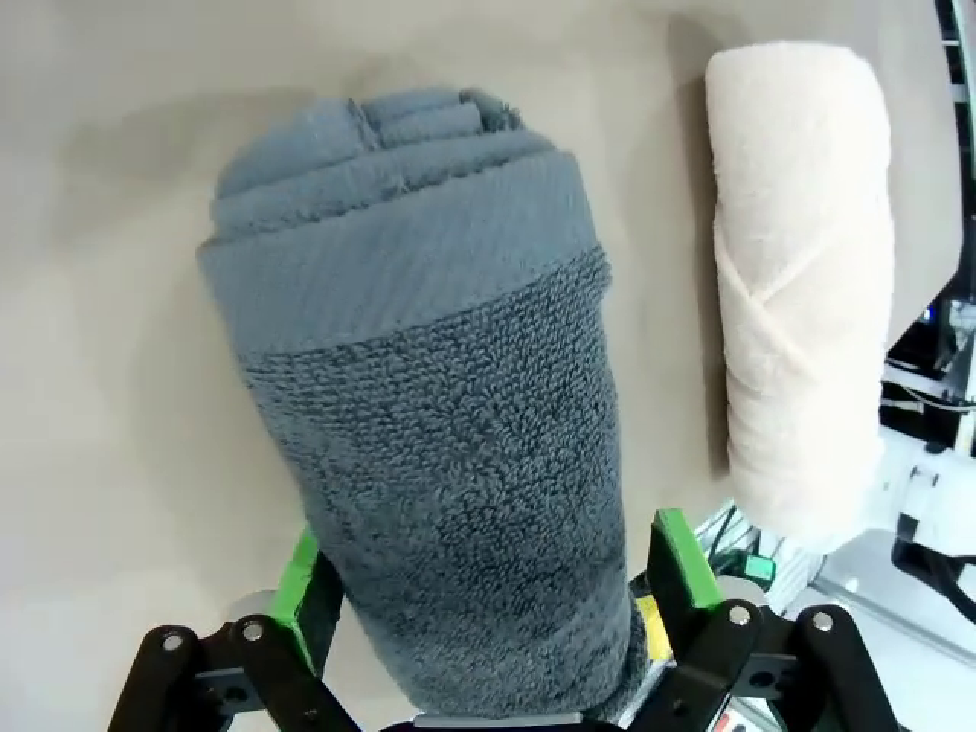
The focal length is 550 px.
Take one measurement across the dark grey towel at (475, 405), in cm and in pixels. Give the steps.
Actual size ≈ 7.0 cm
Opposite edges: (264, 422), (614, 395)
Size in pixels = √((614 − 264)² + (422 − 395)²) = 351 px
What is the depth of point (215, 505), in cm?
14.3
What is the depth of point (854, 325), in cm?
18.2
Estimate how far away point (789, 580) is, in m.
0.709
